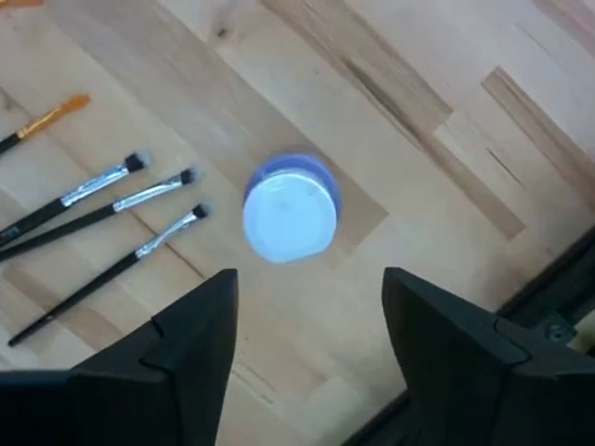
how far to strafe and how far to raise or lower to aim at the purple paint bottle
[millimetres] 8 millimeters to the left, 19 millimeters up
how far forward along the gripper's pointing direction is the purple paint bottle relative to the finger tips
[millimetres] 11 millimeters
